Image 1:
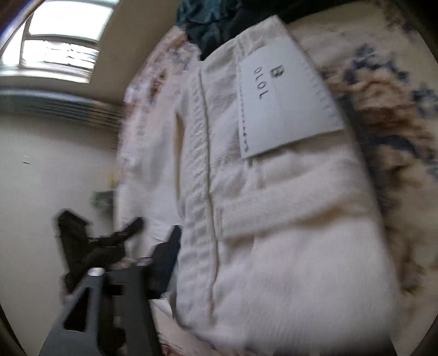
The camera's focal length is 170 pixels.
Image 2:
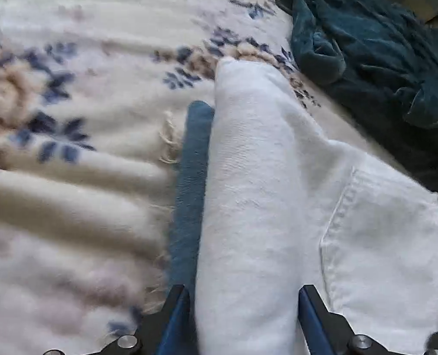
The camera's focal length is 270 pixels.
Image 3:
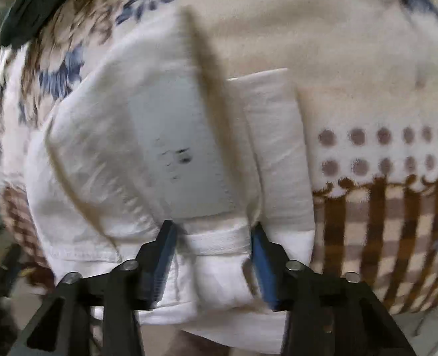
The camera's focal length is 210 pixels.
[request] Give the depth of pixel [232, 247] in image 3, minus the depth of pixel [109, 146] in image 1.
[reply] -1.64 m
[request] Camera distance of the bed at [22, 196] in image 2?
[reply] Approx. 0.17 m
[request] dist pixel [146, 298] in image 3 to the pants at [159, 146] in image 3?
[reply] Approx. 0.07 m
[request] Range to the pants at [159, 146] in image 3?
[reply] Approx. 0.09 m
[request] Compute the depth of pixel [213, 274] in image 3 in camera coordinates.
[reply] Approx. 0.11 m
